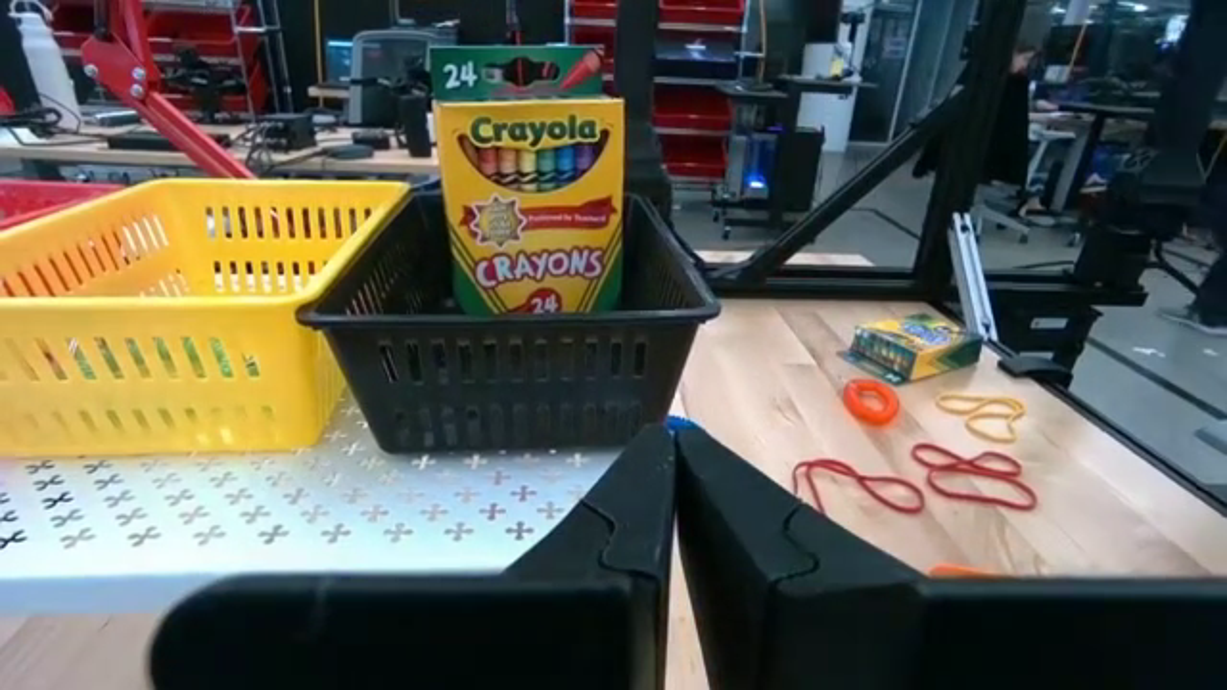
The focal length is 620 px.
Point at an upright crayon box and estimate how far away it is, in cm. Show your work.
Location: (528, 183)
Opposite edges: (441, 181), (621, 176)
Span in pixels = √((621 − 441)² + (181 − 176)²) = 180 px
True span ≈ 7.2 cm
Distance = focal length × true span / span in pixels = 620 × 7.2 / 180 = 24.8 cm
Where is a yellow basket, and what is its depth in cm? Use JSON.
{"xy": [165, 315], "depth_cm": 16.1}
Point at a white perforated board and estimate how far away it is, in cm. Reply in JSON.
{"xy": [288, 518], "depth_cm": 17.1}
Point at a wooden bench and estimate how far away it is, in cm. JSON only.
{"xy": [769, 414], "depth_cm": 49.6}
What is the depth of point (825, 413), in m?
0.502
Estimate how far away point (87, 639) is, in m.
0.289
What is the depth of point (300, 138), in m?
1.853
